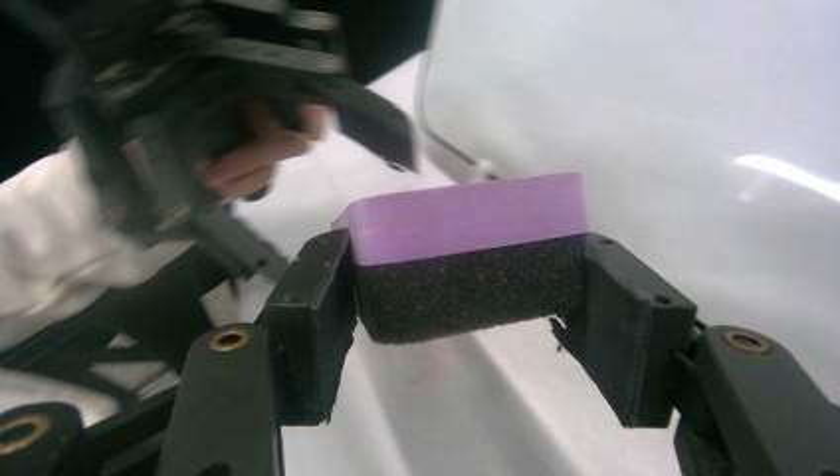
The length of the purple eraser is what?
4.7 centimeters
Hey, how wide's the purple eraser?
1.3 centimeters
